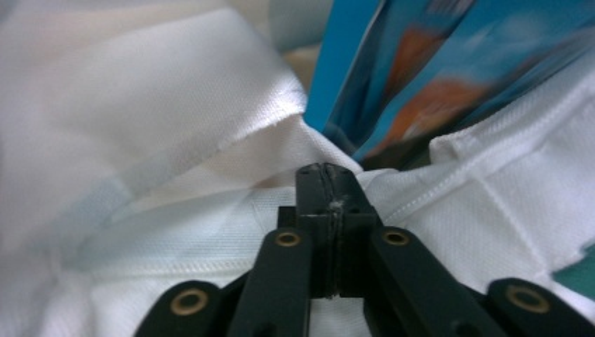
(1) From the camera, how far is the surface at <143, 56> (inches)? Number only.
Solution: 6.9
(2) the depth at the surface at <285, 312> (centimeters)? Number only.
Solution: 5.2
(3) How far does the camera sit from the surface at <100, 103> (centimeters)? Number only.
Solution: 16.4
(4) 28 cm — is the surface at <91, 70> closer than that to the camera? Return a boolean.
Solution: True
